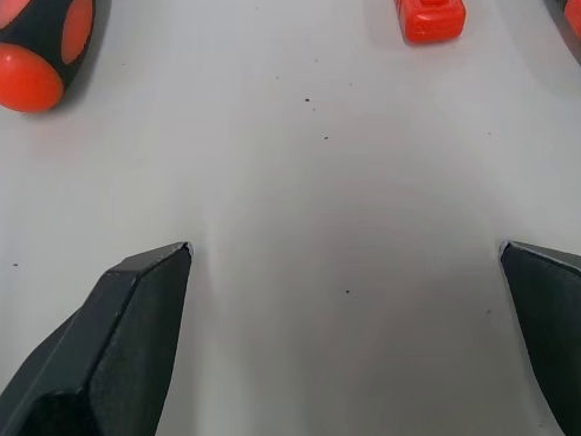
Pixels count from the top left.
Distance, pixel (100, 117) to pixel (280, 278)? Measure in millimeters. It comes to 76 millimeters.
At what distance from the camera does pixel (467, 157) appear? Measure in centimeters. The camera is 11.5 centimeters from pixel (467, 157).
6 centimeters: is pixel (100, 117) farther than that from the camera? yes
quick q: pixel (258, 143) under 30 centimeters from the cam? yes
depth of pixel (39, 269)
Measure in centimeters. Approximately 11.5 centimeters.
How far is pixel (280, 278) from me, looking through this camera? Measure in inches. Pixel (280, 278) sits about 4.2 inches away.
